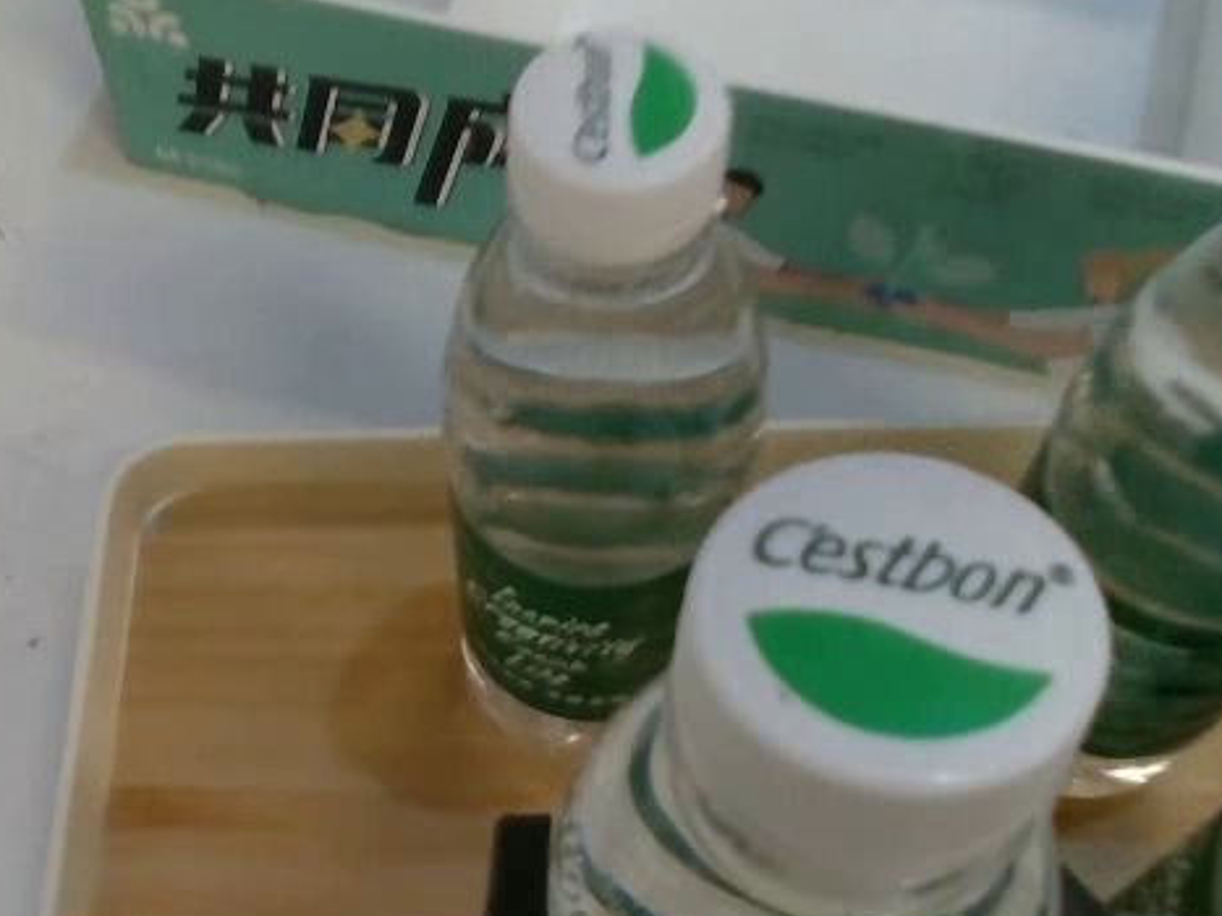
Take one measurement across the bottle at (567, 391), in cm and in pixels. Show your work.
Actual size ≈ 5.3 cm
Edge pixels: (448, 391), (757, 391)
Size in the image = 757 - 448 = 309 px
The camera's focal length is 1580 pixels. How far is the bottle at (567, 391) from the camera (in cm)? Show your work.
Depth = focal length × actual size / size in the image = 1580 × 5.3 / 309 = 27.1 cm
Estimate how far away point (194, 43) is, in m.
0.428
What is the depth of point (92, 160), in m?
0.487
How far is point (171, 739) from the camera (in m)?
0.394
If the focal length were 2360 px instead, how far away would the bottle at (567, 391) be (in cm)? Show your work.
Depth = focal length × actual size / size in the image = 2360 × 5.3 / 309 = 40.5 cm
